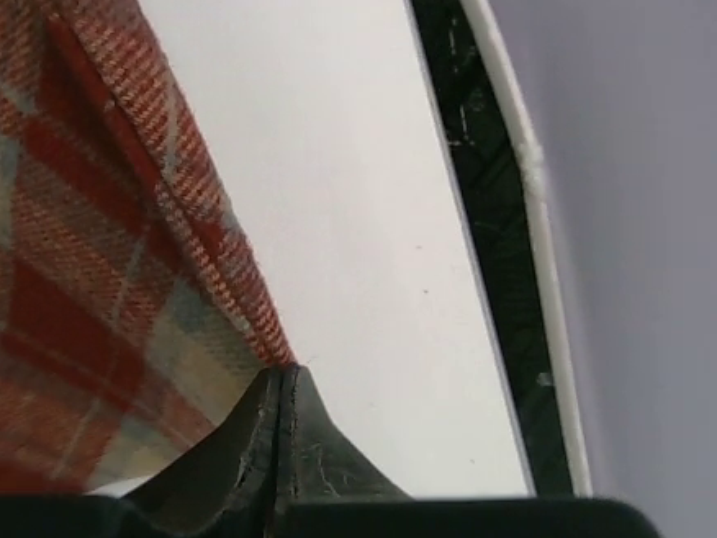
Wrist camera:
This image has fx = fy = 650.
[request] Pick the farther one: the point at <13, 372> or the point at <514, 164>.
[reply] the point at <514, 164>
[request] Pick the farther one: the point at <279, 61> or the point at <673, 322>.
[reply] the point at <673, 322>
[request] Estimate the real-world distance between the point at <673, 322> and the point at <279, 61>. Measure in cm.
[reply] 26.3 cm
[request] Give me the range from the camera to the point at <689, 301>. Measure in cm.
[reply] 36.4 cm
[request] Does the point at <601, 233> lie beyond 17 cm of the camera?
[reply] yes
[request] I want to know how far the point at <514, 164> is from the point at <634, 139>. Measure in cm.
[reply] 8.4 cm
